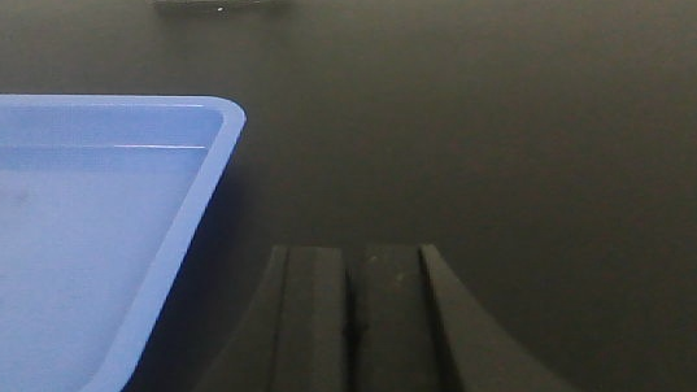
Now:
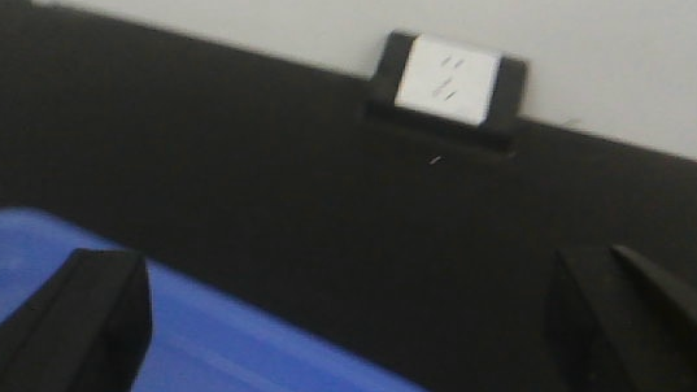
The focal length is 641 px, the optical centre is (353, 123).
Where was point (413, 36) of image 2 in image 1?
out of view
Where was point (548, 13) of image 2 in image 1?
out of view
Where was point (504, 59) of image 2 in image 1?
out of view
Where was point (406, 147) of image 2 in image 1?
[193, 5]
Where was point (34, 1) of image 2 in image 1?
out of view
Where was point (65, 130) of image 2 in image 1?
out of view
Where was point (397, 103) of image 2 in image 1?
out of view
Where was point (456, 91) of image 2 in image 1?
out of view
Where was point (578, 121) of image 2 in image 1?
out of view
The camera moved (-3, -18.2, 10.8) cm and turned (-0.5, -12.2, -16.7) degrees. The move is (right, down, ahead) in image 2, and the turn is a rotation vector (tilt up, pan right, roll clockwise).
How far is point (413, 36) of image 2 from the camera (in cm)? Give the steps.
Same point in image 1: out of view, so can't triangulate
Estimated depth ≈ 68.3 cm
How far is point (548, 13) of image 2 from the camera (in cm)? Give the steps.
Same point in image 1: out of view, so can't triangulate
Estimated depth ≈ 63.6 cm
